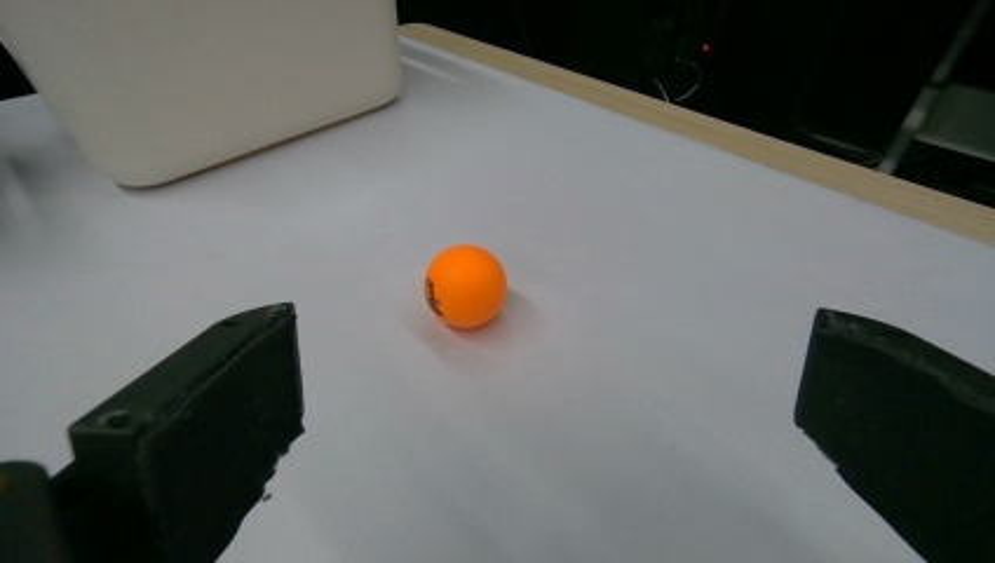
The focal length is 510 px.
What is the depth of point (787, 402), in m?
0.219
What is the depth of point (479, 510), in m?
0.187
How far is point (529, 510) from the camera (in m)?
0.187
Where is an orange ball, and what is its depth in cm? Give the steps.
Pixel: (465, 275)
Edge pixels: (465, 245), (465, 327)
Apparent span = 327 - 245 = 82 px
Actual span ≈ 3.8 cm
Depth = focal length × actual span / apparent span = 510 × 3.8 / 82 = 23.6 cm
